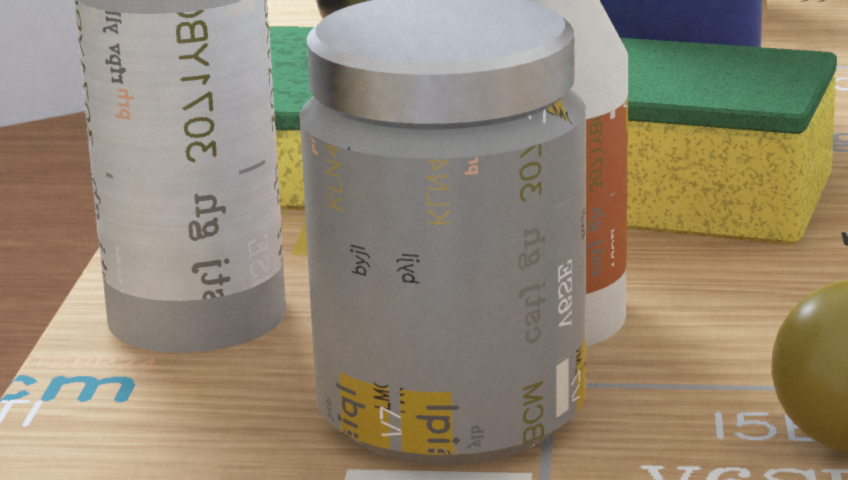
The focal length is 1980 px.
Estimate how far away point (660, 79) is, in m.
0.59
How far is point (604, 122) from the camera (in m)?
0.49
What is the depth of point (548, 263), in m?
0.44
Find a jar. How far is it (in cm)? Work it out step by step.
Position in the image: (446, 226)
Opposite edges: (306, 232), (585, 232)
Apparent span = 585 − 306 = 279 px
Physical span ≈ 6.4 cm
Distance from the camera = focal length × physical span / apparent span = 1980 × 6.4 / 279 = 45.4 cm
